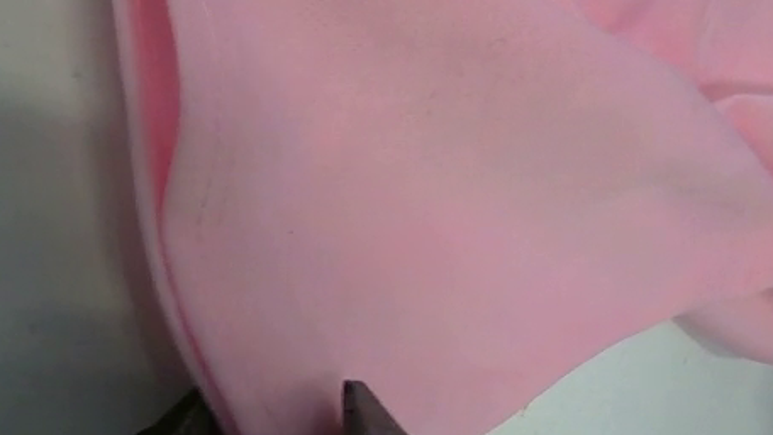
Looking down the gripper's axis, the fingertips are behind the pink cloth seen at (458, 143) by 6.1 cm.
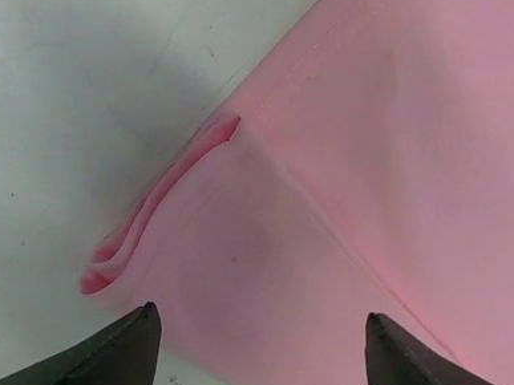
Looking down the gripper's axis, the fingertips are behind the pink cloth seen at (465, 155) by 11.0 cm.
